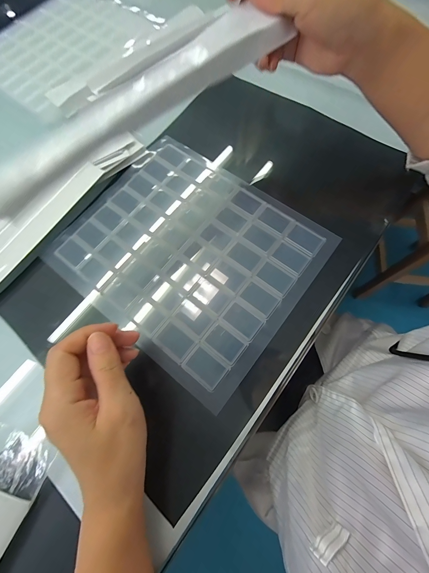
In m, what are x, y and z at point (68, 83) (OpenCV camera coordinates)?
(-0.225, -0.311, 0.368)

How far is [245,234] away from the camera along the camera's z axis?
29.0 cm

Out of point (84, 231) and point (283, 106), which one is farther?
point (283, 106)

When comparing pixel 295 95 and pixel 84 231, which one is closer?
pixel 84 231

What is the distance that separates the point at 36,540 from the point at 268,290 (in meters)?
0.815

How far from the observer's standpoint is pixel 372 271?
0.985m

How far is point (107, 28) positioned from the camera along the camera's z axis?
422 mm

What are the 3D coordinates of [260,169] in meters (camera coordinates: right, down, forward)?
(0.083, -0.212, 0.434)

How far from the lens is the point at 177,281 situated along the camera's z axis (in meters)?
0.277

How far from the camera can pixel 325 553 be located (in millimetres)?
168

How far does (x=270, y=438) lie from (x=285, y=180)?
0.427m

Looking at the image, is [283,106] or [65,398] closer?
[65,398]

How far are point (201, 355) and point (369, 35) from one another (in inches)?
12.46

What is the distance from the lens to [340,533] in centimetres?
17.9

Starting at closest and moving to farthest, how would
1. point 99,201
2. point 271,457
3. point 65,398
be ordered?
point 65,398 → point 271,457 → point 99,201

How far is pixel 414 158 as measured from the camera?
28.2cm

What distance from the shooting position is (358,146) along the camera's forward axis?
35.0 centimetres

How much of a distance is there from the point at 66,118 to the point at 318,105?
1.232 feet

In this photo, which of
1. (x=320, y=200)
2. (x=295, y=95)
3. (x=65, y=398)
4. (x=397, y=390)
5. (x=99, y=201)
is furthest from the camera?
(x=320, y=200)

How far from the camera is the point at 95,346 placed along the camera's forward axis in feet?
0.601

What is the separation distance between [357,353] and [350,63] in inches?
12.71

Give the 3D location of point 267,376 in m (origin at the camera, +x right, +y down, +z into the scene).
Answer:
(0.106, 0.178, 0.477)

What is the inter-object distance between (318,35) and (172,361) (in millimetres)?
328
